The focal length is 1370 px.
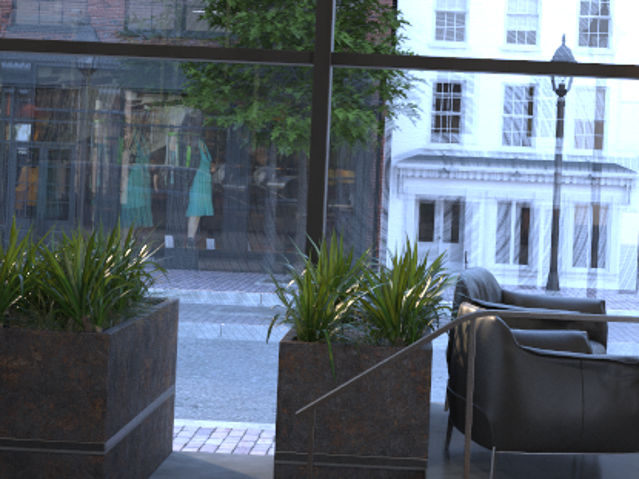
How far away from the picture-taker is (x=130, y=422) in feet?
22.6

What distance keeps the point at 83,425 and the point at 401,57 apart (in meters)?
2.99

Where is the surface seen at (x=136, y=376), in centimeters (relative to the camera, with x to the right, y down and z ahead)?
(-92, 69, 698)

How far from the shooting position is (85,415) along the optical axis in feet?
20.8

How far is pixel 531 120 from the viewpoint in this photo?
81.9ft

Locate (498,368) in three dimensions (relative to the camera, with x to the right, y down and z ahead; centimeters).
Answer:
(77, 56, 591)

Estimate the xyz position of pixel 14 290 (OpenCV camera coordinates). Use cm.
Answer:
(-142, 23, 649)

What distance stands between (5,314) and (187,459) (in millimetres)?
1910

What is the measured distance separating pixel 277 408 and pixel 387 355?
0.56 metres

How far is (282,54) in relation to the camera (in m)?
8.08

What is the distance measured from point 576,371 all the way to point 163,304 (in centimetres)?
273

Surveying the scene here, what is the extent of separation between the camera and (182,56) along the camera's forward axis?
26.6 feet

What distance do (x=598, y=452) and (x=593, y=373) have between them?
1.12ft

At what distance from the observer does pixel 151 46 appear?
8133mm

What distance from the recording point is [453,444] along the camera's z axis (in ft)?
22.4

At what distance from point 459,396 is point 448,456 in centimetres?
44

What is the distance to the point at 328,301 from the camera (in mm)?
6450

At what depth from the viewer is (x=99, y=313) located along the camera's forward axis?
6.41m
